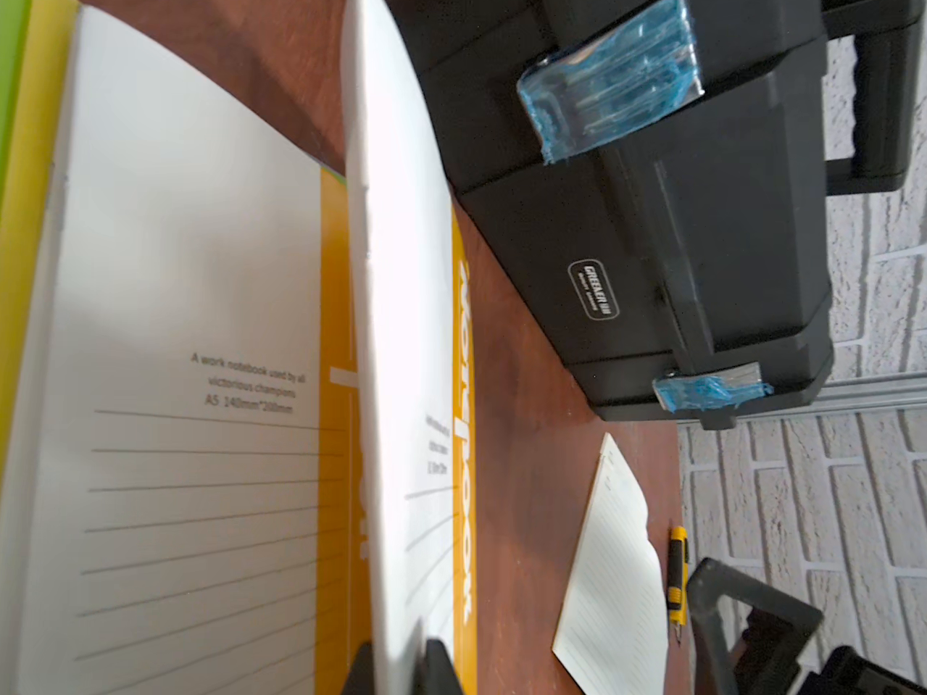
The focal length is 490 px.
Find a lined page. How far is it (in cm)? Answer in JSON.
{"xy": [171, 596], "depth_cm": 13.0}
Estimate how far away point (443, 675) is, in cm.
8.2
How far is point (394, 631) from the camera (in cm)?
8.6
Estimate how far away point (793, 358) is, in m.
0.35
